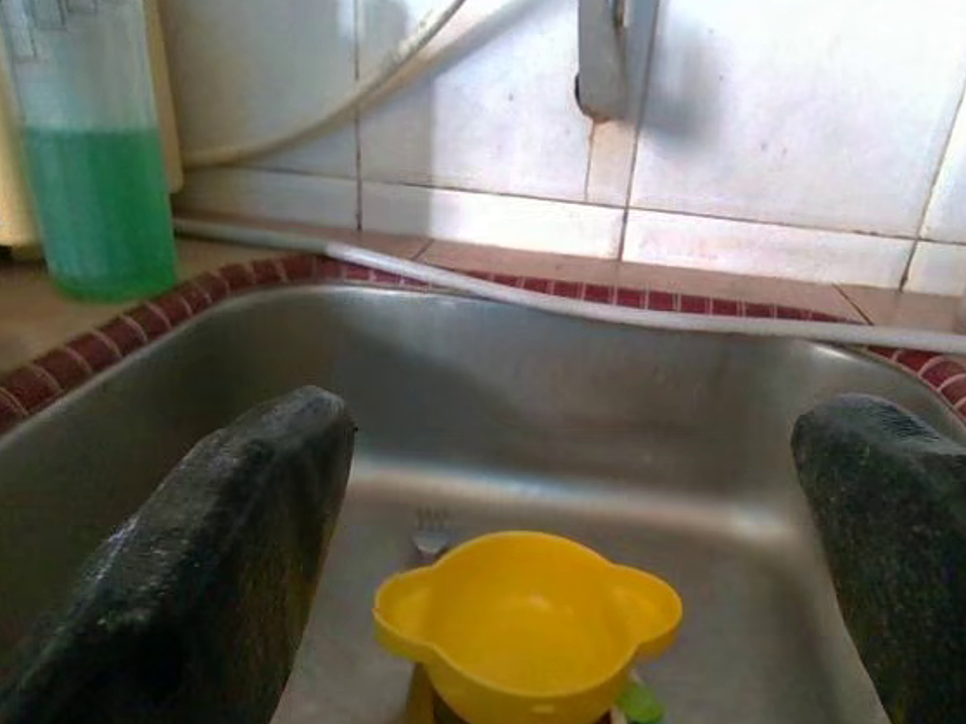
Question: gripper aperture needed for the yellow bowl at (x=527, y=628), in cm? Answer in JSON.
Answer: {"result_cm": 10.4}

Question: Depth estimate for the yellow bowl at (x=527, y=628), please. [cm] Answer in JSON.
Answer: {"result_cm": 35.1}

